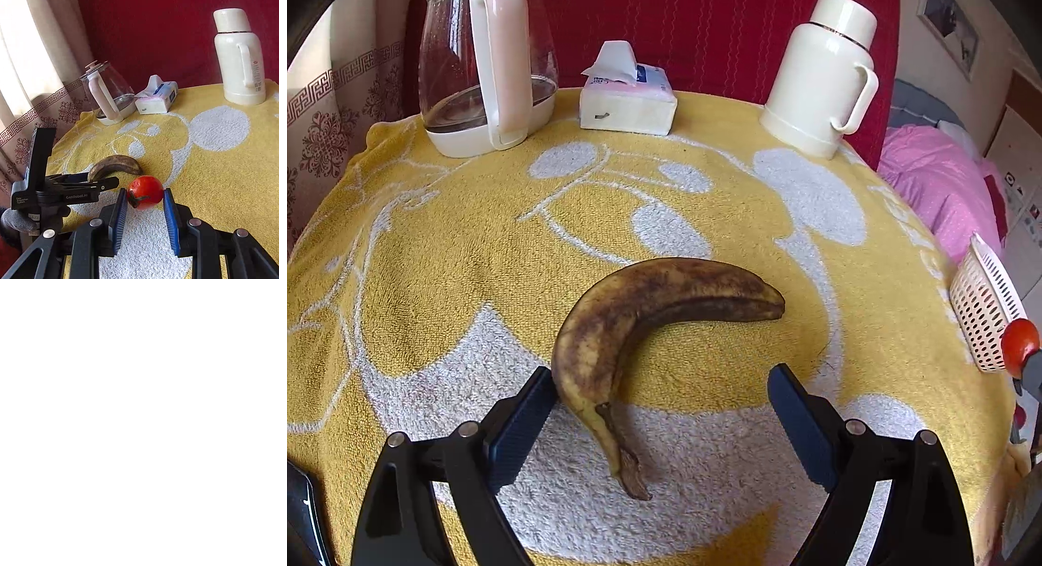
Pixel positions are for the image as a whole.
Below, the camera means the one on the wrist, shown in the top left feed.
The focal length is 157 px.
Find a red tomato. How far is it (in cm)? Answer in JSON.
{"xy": [146, 192], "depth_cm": 12.7}
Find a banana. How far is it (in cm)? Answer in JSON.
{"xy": [118, 165], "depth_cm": 28.4}
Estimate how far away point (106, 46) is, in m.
0.902
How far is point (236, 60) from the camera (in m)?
0.254
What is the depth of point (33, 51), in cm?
54.3
